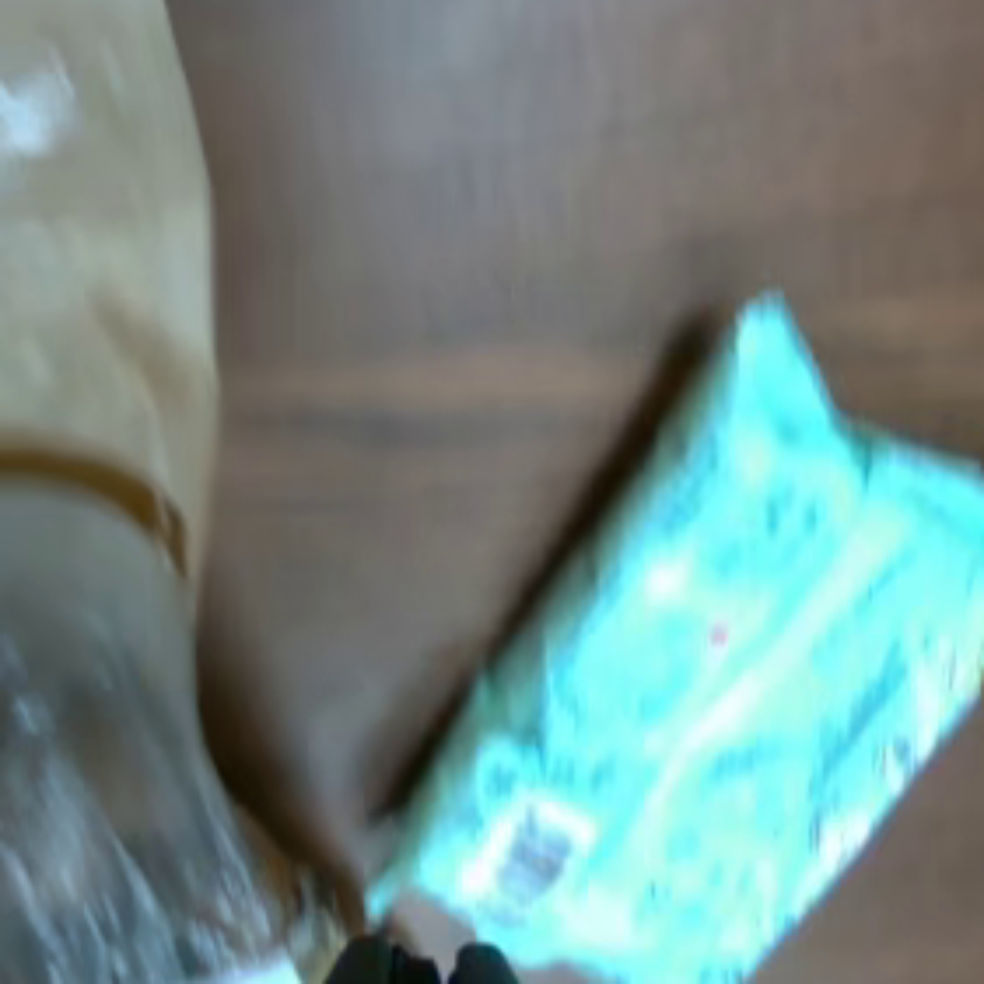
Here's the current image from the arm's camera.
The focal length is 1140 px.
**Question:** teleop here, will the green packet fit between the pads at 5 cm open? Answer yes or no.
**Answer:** No

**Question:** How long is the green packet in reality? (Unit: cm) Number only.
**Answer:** 12

